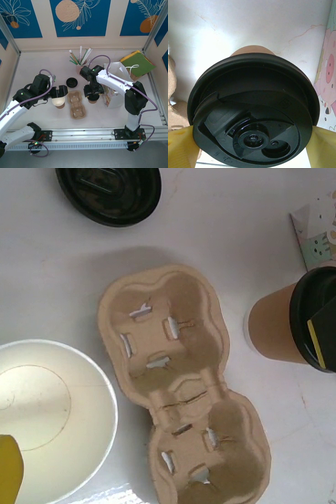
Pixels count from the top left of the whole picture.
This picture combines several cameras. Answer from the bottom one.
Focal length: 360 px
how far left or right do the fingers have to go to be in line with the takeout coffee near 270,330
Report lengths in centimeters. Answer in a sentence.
Compared with the fingertips, the takeout coffee near 270,330 sits off to the side by 6.5 cm right.

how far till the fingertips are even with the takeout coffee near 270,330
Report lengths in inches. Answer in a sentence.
The approach depth from the fingertips to the takeout coffee near 270,330 is about 8.4 in.

